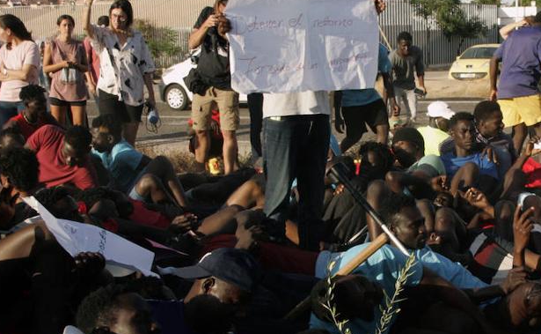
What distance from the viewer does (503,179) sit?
787 centimetres

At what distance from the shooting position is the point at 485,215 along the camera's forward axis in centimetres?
693

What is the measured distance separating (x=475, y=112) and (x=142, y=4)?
33083mm

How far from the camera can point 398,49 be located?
556 inches

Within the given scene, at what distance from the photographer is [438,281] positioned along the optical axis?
201 inches

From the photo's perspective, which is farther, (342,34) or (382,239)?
(342,34)

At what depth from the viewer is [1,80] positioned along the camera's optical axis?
10.00 metres

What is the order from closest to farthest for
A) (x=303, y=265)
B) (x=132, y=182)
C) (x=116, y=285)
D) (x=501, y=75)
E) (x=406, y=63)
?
(x=116, y=285) < (x=303, y=265) < (x=132, y=182) < (x=501, y=75) < (x=406, y=63)

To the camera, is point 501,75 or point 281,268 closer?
point 281,268

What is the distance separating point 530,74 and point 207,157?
145 inches

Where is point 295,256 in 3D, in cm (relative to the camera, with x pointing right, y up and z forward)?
(16, -57, 603)

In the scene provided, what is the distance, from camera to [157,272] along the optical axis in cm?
551

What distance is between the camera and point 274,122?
21.1ft

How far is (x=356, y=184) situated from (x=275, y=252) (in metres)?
1.36

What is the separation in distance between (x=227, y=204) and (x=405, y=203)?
6.94 feet

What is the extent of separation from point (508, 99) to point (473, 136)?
70.0 inches

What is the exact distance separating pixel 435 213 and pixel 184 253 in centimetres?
174

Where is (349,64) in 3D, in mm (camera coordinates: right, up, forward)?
(563, 725, 6619)

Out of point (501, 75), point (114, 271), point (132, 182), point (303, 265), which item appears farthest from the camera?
point (501, 75)

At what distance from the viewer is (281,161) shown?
641 cm

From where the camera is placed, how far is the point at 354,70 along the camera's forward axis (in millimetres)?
6630

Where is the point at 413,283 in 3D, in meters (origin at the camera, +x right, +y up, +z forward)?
(0.79, -0.64, 5.09)

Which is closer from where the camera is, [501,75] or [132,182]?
[132,182]
